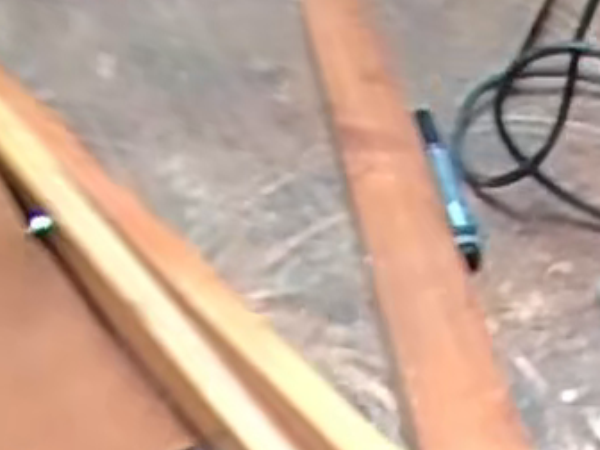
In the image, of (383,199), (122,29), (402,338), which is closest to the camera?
(402,338)

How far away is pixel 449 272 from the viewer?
0.686 metres

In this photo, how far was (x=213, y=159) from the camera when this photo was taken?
0.873 metres

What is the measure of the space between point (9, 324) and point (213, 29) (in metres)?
0.381

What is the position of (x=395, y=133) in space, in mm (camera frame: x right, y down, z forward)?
(57, -55, 789)

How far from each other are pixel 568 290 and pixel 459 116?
0.535 feet

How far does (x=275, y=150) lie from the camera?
0.854 metres

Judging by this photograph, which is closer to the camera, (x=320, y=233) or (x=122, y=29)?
(x=320, y=233)

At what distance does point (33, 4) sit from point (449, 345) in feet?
1.751

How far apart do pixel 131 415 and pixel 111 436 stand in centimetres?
1.4

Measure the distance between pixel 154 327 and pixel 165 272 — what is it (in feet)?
0.091

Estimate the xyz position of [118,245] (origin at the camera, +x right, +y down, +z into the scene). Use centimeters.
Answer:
(-9.2, 1.1, 68.8)

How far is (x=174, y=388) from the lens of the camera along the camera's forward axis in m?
0.646

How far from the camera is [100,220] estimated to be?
0.703 m

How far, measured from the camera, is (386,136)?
781 mm

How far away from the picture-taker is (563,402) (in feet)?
2.101

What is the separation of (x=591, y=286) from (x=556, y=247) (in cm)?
3.7

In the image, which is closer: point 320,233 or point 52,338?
point 52,338

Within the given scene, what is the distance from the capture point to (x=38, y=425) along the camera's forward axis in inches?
25.92

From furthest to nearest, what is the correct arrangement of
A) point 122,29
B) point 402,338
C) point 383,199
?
point 122,29
point 383,199
point 402,338

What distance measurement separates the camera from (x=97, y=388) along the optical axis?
66.7 centimetres

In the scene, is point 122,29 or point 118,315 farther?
point 122,29

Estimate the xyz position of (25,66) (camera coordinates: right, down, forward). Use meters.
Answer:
(-0.201, -0.116, 1.005)
